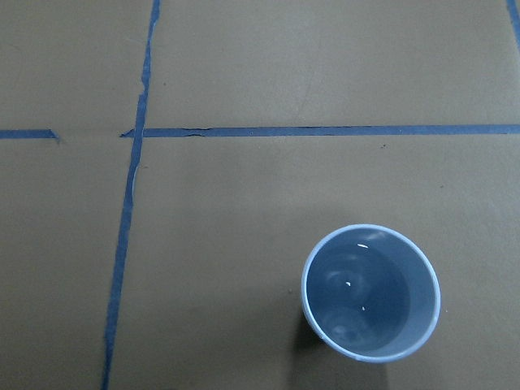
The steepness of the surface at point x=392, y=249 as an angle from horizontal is 84°.
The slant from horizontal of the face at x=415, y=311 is 84°.
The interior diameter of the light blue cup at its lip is 7.3 cm.
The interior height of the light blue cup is 10.1 cm.
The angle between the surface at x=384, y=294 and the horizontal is 81°.
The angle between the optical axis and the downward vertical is 20°.
